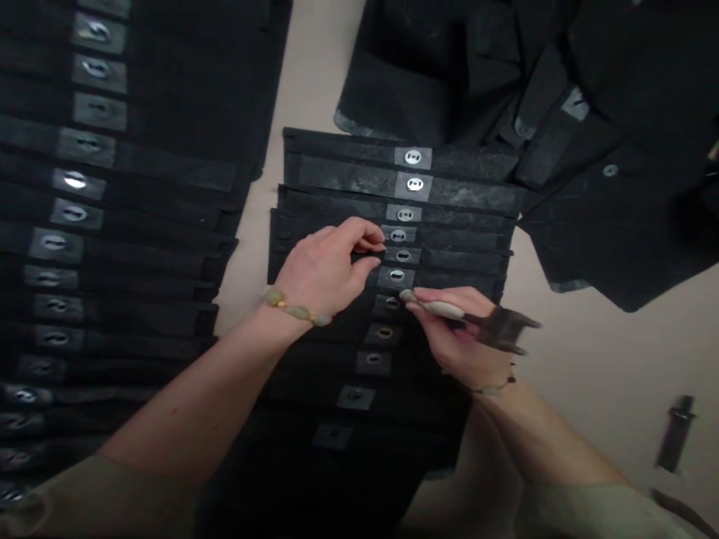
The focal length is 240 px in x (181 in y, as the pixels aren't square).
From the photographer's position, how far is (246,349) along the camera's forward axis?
17.8 cm

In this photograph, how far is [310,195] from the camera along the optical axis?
24.3 cm

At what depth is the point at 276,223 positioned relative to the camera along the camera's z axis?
0.24 metres

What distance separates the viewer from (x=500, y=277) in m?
0.28

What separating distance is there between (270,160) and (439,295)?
0.24 meters

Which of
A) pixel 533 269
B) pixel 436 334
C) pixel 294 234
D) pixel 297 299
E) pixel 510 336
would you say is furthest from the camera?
pixel 533 269

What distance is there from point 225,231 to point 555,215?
0.37 metres

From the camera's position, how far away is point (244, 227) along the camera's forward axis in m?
0.24

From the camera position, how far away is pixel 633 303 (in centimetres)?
30.7

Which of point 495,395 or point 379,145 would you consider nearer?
point 495,395

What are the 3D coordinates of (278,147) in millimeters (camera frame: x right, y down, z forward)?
(-80, -161, 238)

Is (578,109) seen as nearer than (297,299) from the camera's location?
No

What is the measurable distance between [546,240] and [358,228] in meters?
0.24

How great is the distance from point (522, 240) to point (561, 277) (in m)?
0.08

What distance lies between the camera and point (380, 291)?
0.26 m

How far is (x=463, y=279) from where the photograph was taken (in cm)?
27.5

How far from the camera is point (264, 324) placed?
181 mm

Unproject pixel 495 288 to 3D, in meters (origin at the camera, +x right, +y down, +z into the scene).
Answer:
(0.166, 0.032, 0.284)

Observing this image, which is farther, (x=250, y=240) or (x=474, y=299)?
(x=250, y=240)

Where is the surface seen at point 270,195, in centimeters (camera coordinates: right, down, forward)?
(-9.0, -9.9, 24.2)

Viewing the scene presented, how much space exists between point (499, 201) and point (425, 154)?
0.11 m

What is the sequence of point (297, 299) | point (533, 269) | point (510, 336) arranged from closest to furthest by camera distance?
point (510, 336)
point (297, 299)
point (533, 269)

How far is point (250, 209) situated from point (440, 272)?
0.22 meters
